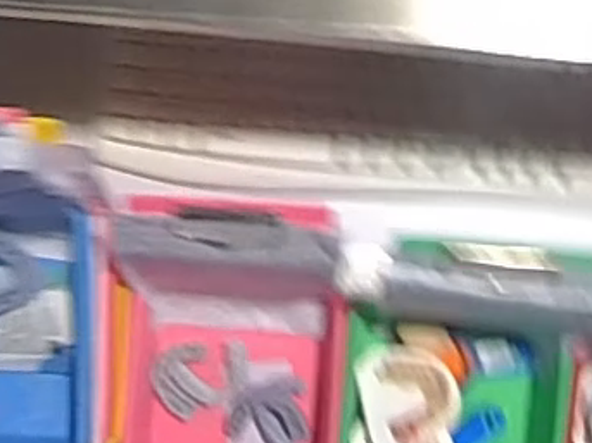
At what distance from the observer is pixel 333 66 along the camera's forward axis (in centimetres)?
73.5

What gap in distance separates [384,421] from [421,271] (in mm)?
162

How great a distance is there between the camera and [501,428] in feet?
2.40

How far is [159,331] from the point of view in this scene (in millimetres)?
762

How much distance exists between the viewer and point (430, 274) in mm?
588

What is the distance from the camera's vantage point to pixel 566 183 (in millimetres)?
741

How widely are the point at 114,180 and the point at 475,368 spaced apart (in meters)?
0.30

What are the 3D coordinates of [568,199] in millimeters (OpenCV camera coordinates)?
(197, -15, 746)

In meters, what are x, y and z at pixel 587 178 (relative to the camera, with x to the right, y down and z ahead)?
(0.208, -0.029, 0.739)

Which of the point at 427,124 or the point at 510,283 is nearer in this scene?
the point at 510,283

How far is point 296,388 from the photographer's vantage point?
743 mm

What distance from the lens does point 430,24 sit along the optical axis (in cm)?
55.6

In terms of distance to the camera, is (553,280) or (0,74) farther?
(0,74)

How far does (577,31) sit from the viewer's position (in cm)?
54.2

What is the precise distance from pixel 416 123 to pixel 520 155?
0.08m

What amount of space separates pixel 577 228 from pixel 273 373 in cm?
25.2

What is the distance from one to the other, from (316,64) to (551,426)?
0.31 meters

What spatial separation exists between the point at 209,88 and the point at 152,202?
185mm

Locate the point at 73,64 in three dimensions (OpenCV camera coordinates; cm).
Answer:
(-17.8, -12.4, 80.2)

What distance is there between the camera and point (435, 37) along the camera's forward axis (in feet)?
1.82
